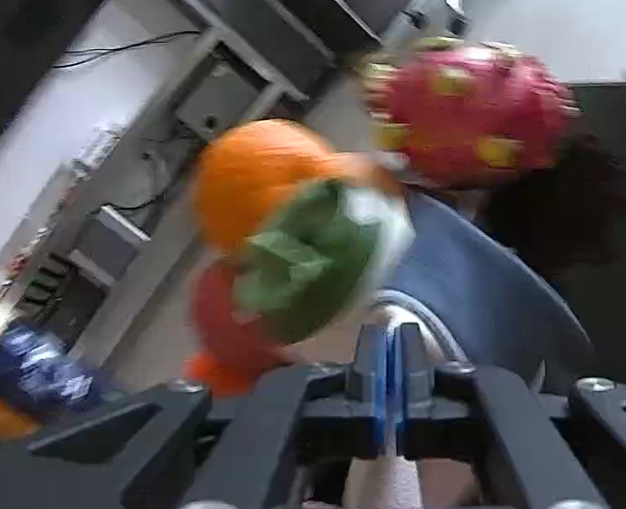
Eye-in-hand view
Compare the depth of point (191, 8) and point (481, 175); which is closer to the camera?
(A) point (191, 8)
(B) point (481, 175)
(B) point (481, 175)
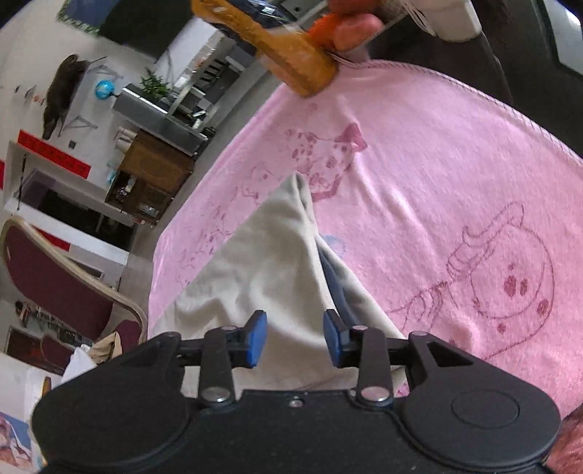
Compare the depth of the fuzzy pink cartoon-printed towel at (455, 175) and the orange bottle at (269, 39); which is closer to the camera?
(A) the orange bottle
(B) the fuzzy pink cartoon-printed towel
(B) the fuzzy pink cartoon-printed towel
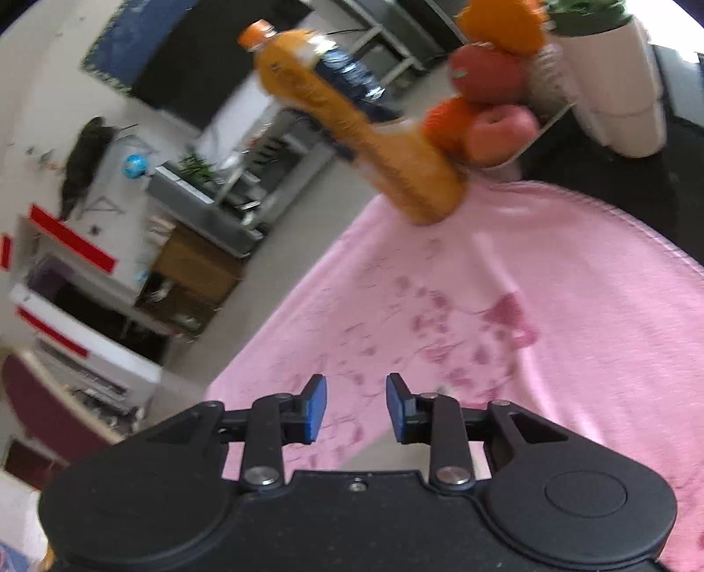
Compare the depth of the pink garment at (550, 308) and the fruit dish at (489, 106); which is closer to the camera?
(A) the fruit dish
(B) the pink garment
(B) the pink garment
